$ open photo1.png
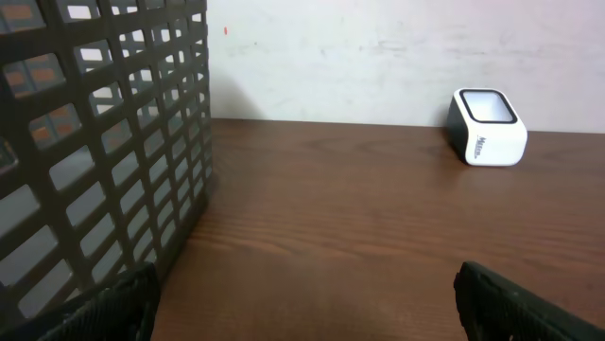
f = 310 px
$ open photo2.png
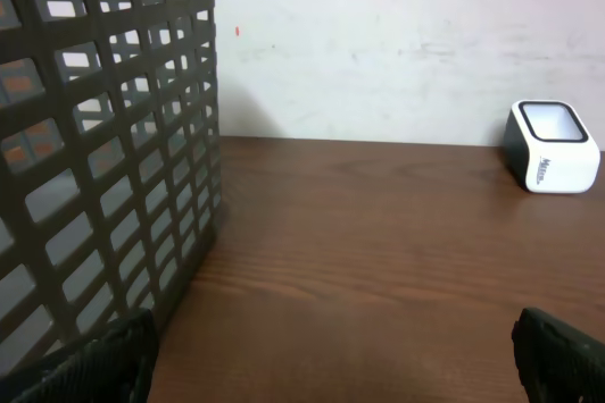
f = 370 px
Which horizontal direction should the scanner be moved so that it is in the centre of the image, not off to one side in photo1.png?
left
